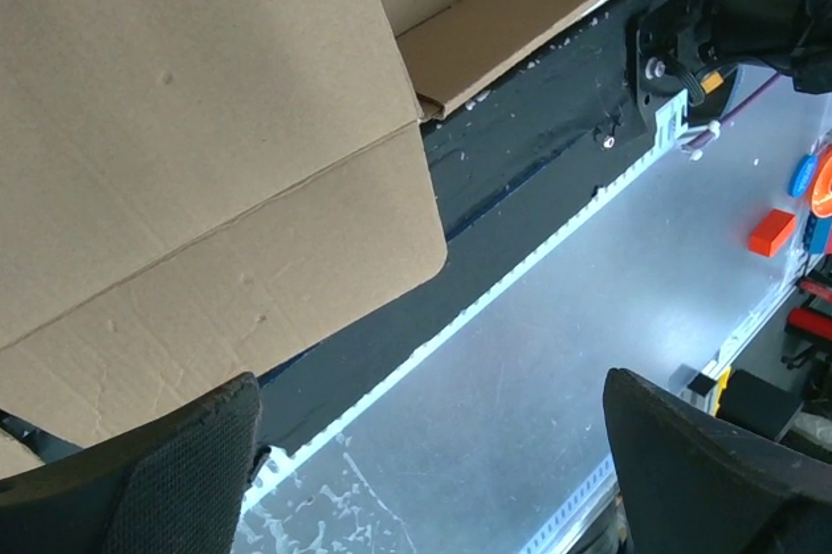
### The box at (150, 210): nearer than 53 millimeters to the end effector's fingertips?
No.

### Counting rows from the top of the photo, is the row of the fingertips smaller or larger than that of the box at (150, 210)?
Larger.

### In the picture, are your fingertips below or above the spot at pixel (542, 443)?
Above.

